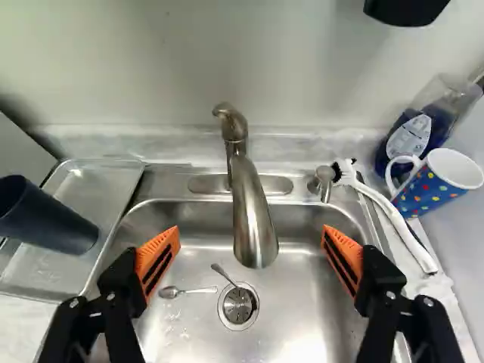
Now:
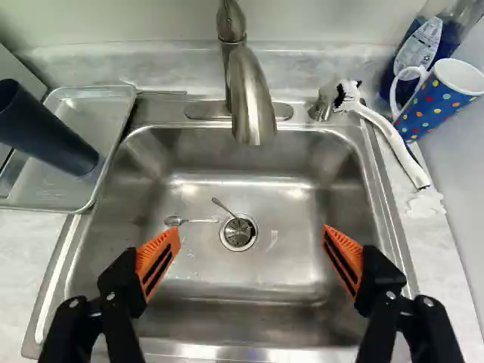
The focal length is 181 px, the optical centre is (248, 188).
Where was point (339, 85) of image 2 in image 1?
[335, 163]
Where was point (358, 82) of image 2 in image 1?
[353, 159]
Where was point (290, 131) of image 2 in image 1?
[291, 205]
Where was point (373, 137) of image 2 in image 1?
[373, 212]
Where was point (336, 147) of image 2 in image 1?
[337, 219]
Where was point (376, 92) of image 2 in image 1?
[371, 166]
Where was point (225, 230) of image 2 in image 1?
[224, 302]
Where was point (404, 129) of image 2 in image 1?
[404, 209]
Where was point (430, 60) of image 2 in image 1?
[422, 148]
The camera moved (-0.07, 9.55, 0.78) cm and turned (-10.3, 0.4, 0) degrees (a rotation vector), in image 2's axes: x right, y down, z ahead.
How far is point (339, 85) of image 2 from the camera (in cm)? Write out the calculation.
Match in image 1: (335, 163)
Lens distortion: small
With the camera's turn undone = (335, 163) rotated by (10.3, -0.4, 0) degrees = (337, 129)
Shift in y = 129 − 85 = 44 px
Pixels from centre = 129 − 188 = -59 px
Depth = (focal length × move down − pixels from centre × move ahead) / shift = (181 × 9.55 − (-59) × 0.78) / 44 = (1728.55 − (-46.02)) / 44 = 1774.57 / 44 = 40.3 cm
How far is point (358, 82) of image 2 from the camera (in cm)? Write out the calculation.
Match in image 1: (353, 159)
Lens distortion: small
With the camera's turn undone = (353, 159) rotated by (10.3, -0.4, 0) degrees = (356, 124)
Shift in y = 124 − 82 = 42 px
Pixels from centre = 124 − 188 = -64 px
Depth = (focal length × move down − pixels from centre × move ahead) / shift = (181 × 9.55 − (-64) × 0.78) / 42 = (1728.55 − (-49.92)) / 42 = 1778.47 / 42 = 42.3 cm
